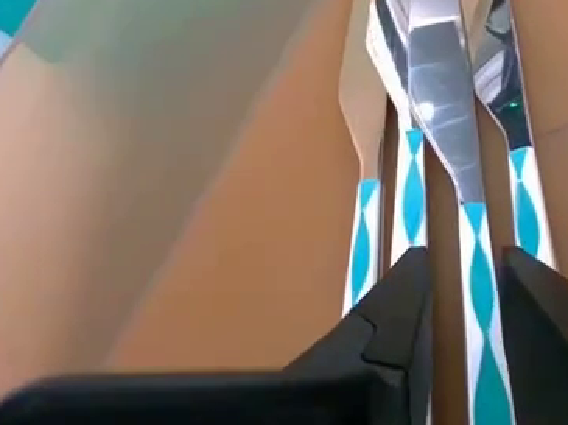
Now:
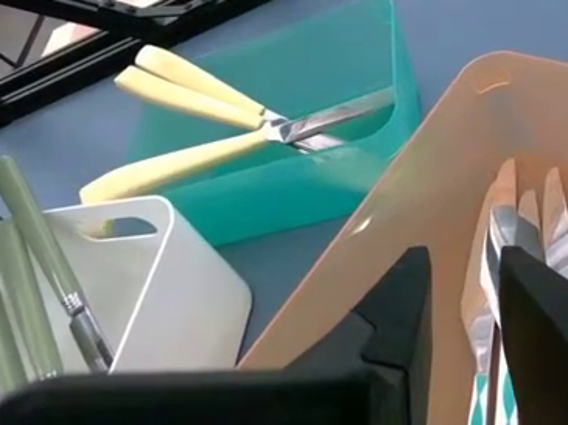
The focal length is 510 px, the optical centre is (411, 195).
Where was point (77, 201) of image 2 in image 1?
out of view
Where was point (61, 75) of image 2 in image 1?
out of view
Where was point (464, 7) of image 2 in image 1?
out of view
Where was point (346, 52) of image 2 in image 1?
out of view
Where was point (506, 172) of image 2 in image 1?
out of view
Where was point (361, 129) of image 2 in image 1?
out of view
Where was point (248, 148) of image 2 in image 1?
out of view
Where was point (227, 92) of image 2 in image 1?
out of view
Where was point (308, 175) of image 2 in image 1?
out of view
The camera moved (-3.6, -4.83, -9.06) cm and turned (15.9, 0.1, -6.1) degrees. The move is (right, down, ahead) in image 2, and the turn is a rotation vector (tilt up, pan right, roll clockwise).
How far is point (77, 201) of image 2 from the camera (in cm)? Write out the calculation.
In image 1: out of view, so can't triangulate
Depth by eye: about 42.6 cm
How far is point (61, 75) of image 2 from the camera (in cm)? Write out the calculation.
In image 1: out of view, so can't triangulate
Depth by eye: about 54.4 cm
